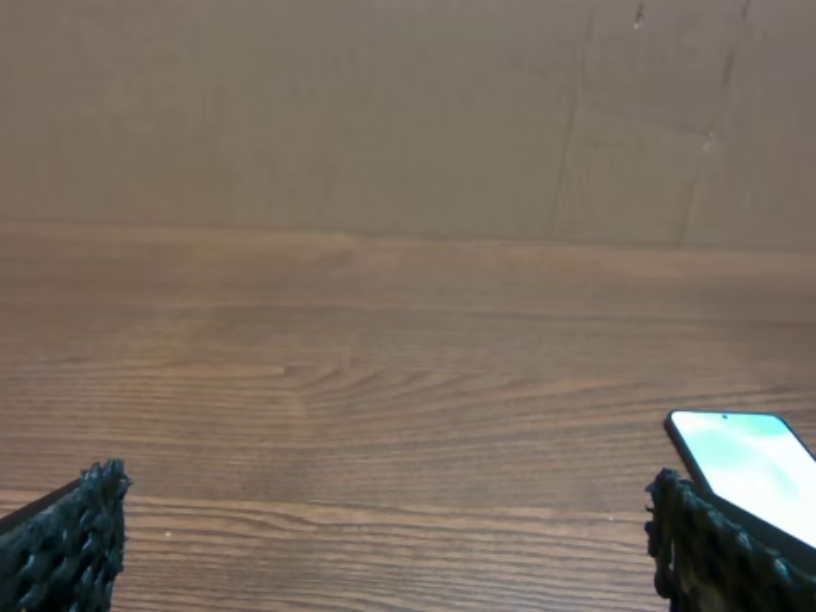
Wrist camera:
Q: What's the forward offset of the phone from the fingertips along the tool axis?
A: 182 millimetres
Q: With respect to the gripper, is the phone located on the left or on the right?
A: right
